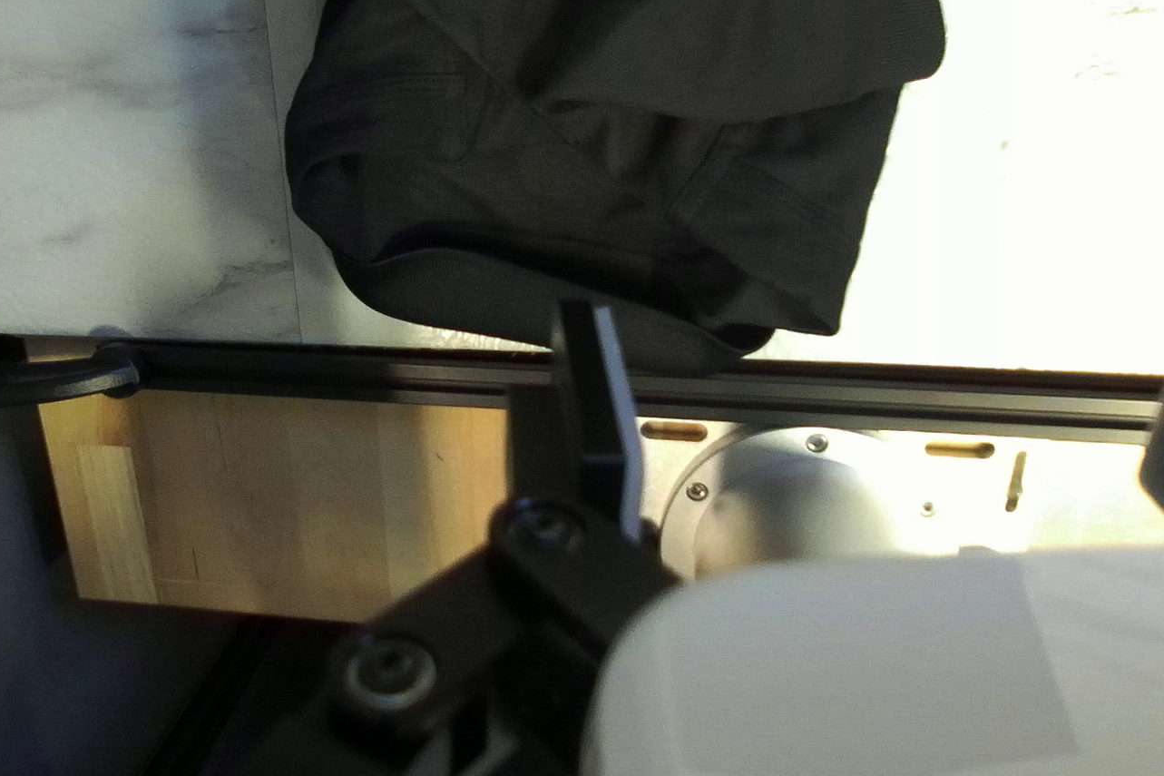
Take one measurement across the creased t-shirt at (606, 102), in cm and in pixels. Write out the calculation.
Physical size ≈ 21.4 cm
Endpoints: (294, 102), (895, 102)
Size in the image = 895 - 294 = 601 px
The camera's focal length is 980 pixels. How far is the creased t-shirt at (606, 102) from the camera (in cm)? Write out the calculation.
Distance from the camera = focal length × physical size / size in the image = 980 × 21.4 / 601 = 34.9 cm
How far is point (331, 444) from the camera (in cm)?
47.8
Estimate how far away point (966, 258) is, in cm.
38.3
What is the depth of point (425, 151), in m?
0.368
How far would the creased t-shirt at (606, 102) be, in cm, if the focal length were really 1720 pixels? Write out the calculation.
Distance from the camera = focal length × physical size / size in the image = 1720 × 21.4 / 601 = 61.2 cm
